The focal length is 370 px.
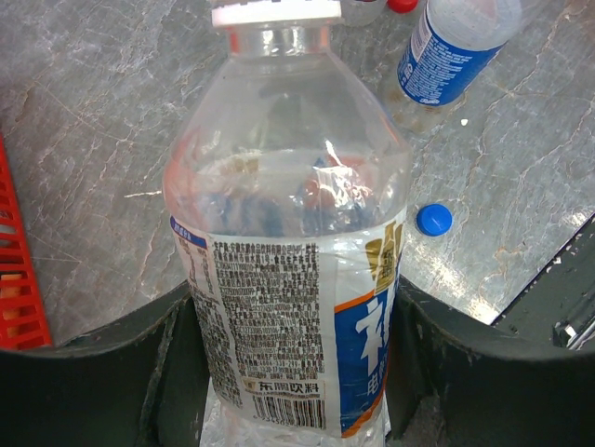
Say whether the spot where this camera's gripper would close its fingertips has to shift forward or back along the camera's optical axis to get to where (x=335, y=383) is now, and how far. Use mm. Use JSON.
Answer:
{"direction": "back", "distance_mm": 52}

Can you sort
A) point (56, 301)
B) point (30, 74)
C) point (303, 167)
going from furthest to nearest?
1. point (30, 74)
2. point (56, 301)
3. point (303, 167)

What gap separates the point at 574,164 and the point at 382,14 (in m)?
0.243

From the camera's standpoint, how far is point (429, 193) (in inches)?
13.83

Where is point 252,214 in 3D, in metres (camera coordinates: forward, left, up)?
(0.077, 0.011, 0.002)

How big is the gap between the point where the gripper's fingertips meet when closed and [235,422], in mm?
58

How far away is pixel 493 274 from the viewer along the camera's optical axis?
0.341 metres

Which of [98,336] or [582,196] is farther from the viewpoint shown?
[582,196]

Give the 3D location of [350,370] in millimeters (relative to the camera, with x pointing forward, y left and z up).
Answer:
(95, -12, -38)

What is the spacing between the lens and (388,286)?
0.091 metres

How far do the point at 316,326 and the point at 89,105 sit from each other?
0.384 metres

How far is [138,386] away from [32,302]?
33.0 centimetres

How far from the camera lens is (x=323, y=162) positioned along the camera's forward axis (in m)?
0.078

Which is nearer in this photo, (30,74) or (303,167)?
(303,167)

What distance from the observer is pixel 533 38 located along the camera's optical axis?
0.368 m

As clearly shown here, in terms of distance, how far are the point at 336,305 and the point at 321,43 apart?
61 mm

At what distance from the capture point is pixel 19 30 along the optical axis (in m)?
0.378

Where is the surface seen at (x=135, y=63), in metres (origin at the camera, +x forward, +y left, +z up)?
(0.372, 0.173, 0.165)

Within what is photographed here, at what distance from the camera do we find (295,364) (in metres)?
0.095

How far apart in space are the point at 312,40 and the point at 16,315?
34.8 centimetres

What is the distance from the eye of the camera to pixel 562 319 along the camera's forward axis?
334 mm

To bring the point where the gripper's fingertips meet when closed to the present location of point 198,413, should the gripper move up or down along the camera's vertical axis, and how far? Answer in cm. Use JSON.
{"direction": "down", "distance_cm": 4.0}

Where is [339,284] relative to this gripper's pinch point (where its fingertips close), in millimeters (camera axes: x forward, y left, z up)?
(-67, -10, 6)

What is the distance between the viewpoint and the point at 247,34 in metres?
0.079

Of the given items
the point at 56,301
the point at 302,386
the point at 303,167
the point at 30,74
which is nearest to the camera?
the point at 303,167

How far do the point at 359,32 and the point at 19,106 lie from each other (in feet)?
1.166
